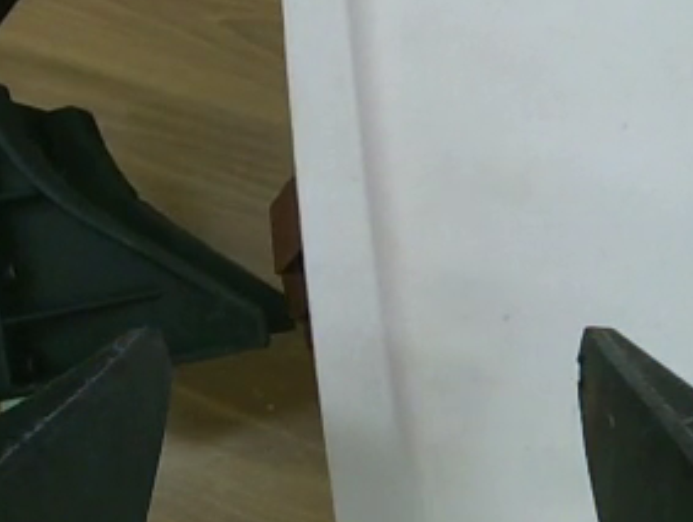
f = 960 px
(1) Could you estimate how far the spot at (429, 3) is from the camera (cm)? Just the number.
Solution: 23.4
(2) How far does the spot at (628, 246) lie from the point of view of this shot (cm)? Just the number.
Solution: 22.1
(3) Please report the distance between the lens and the spot at (527, 368). Answer in cm. Just the number.
Solution: 21.5
(4) The spot at (615, 302) and the spot at (429, 3): distance (cm)? Just the number.
Solution: 8.5
(5) how much further back is the spot at (265, 209) compared to the spot at (615, 302)
Answer in cm. Just the number.
Solution: 25.8
(6) quick check: the spot at (182, 101) or the spot at (495, 126) closer to cam?
Solution: spot at (495, 126)
